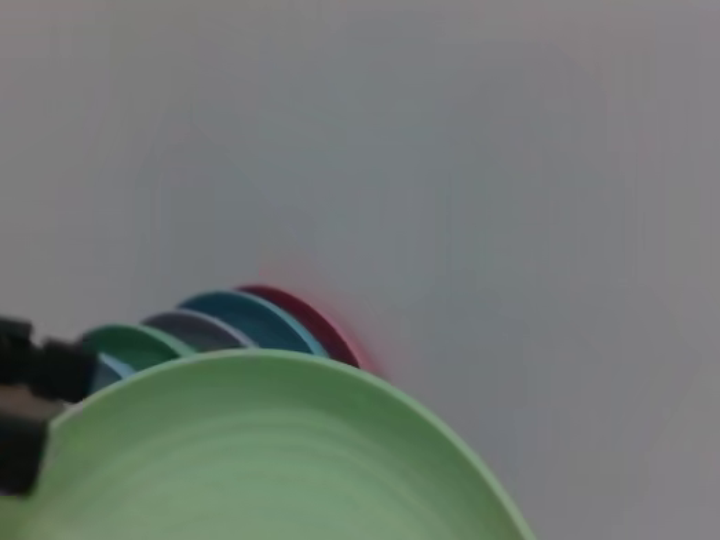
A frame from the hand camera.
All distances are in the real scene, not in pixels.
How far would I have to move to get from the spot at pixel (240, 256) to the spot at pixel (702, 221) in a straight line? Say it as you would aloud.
twenty-six centimetres
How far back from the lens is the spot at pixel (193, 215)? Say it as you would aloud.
fifty-one centimetres
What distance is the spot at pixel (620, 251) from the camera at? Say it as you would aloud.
thirty-nine centimetres
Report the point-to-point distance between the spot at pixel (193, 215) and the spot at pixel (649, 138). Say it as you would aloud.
twenty-seven centimetres
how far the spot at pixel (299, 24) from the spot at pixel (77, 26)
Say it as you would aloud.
sixteen centimetres
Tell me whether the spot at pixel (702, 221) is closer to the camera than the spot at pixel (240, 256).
yes
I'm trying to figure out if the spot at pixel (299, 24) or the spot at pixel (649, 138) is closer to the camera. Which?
the spot at pixel (649, 138)
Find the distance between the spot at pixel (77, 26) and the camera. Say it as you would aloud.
fifty-two centimetres
